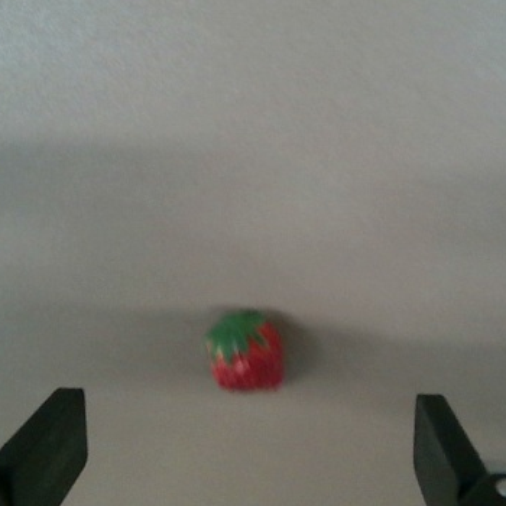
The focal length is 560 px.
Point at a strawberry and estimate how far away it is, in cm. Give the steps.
Position in the image: (245, 343)
Endpoints: (241, 311), (246, 389)
Size in pixels = √((246 - 241)² + (389 - 311)²) = 78 px
Physical size ≈ 3.1 cm
Distance = focal length · physical size / size in pixels = 560 · 3.1 / 78 = 22.3 cm
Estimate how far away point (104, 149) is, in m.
0.23
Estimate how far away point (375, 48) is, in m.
0.21
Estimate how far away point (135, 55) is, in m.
0.22
